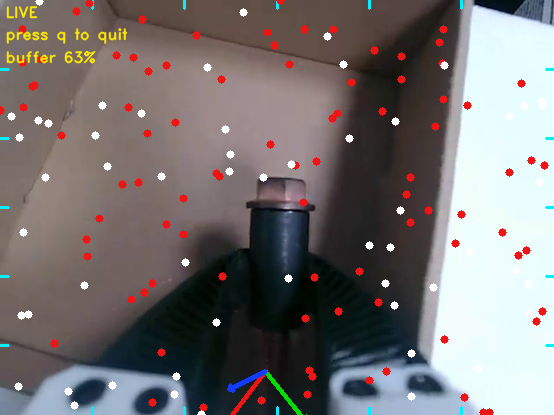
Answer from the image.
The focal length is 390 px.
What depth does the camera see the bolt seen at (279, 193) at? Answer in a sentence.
The bolt seen at (279, 193) sits 12.5 cm from the camera.
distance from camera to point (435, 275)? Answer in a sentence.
Point (435, 275) sits 11.6 cm from the camera.
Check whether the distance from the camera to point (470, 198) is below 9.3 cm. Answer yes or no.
no
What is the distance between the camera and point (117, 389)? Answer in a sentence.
The distance between the lens and point (117, 389) is 7.3 cm.
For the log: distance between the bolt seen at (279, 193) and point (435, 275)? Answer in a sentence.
The vector from the bolt seen at (279, 193) to point (435, 275) has a length of 5.4 cm.
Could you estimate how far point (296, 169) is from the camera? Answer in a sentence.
The camera is separated from point (296, 169) by 17.7 cm.
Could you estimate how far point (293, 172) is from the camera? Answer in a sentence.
Relative to the camera, point (293, 172) sits at a depth of 17.6 cm.
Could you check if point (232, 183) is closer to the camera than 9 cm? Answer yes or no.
no
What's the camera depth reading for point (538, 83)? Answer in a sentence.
Point (538, 83) is at a depth of 18.7 cm.
